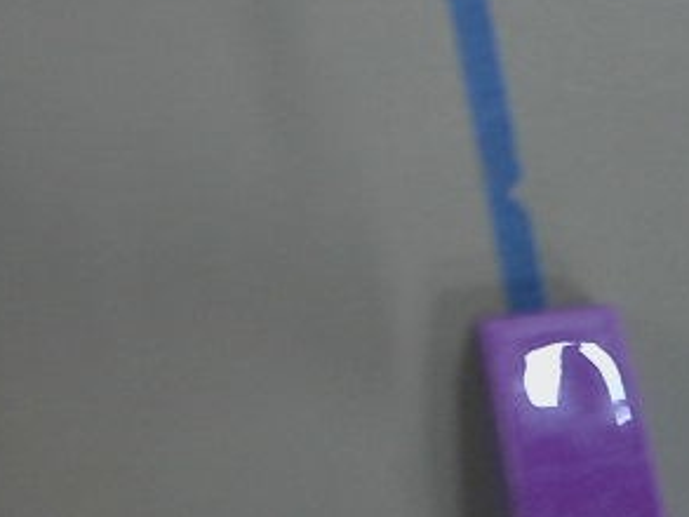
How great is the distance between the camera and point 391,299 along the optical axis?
263 millimetres

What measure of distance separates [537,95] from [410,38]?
34 millimetres

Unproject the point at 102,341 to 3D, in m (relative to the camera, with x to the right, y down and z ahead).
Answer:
(-0.056, 0.019, 0.264)

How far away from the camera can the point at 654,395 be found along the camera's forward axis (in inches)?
10.39

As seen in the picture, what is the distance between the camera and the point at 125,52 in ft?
0.861

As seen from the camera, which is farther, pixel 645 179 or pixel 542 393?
pixel 645 179

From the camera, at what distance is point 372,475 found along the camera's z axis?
264mm

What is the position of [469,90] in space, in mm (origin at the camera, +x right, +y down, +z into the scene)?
(30, -41, 262)

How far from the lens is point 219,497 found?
0.868 feet

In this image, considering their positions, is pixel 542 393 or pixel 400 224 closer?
pixel 542 393

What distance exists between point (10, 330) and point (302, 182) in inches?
2.94

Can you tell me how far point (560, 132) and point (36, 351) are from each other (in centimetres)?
13.3

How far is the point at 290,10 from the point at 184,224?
0.187ft

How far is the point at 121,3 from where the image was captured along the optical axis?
0.860 ft

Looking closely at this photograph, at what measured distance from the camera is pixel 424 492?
0.264m

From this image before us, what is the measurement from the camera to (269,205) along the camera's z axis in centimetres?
26.3

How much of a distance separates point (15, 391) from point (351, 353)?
0.077m

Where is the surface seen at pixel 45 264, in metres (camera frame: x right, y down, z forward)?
(-0.069, 0.001, 0.264)

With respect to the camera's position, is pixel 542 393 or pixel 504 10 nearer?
pixel 542 393

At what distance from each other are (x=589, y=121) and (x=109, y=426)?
13.4cm

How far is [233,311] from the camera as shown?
26.4cm
